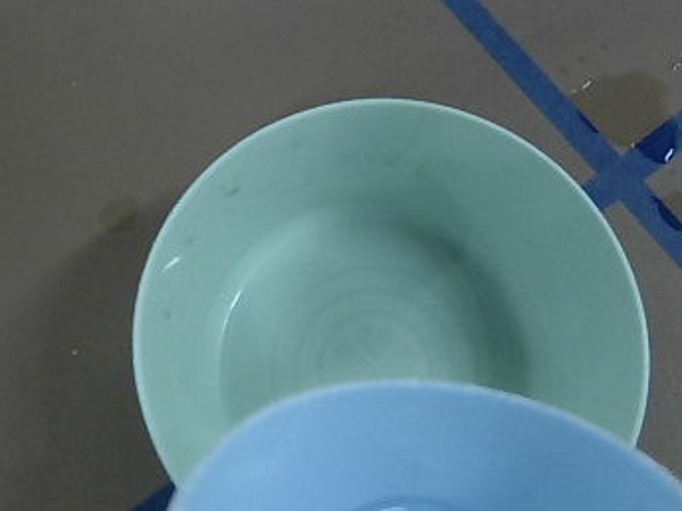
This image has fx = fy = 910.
how far away is the bowl at column 369, row 288 from the camera in this shot
=> around 26 cm
Of the point at column 171, row 353 and the point at column 454, row 464, which has the smaller depth?
=> the point at column 454, row 464
Is the point at column 292, row 159 more distant from the camera than 30 cm?
=> no
Distance of the point at column 375, row 242 from camera < 11 cm?
=> no
How distant is the point at column 171, row 353 from the bowl at column 369, row 288?
=> around 6 cm
From the point at column 397, row 135, how far is the point at column 375, row 242?
=> around 4 cm
camera to the point at column 585, row 365 distance pls
=> around 23 cm
